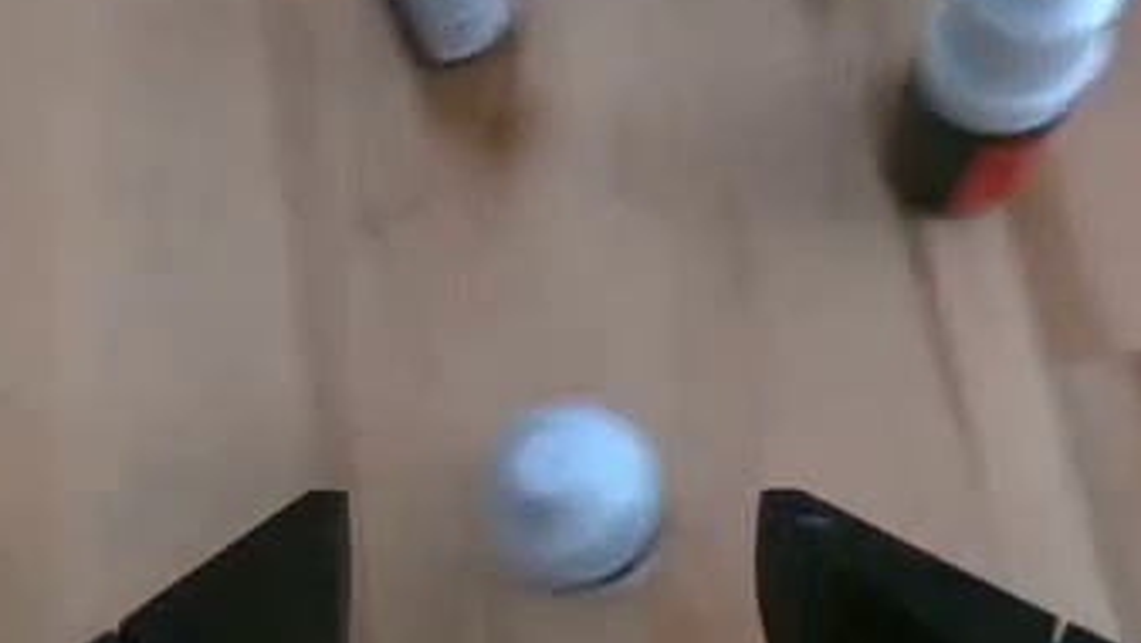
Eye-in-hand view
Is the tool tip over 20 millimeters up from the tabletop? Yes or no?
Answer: Yes
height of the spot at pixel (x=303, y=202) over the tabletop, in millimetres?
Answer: 0 millimeters
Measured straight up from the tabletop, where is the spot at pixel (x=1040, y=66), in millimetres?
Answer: 35 millimeters
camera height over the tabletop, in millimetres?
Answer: 142 millimeters
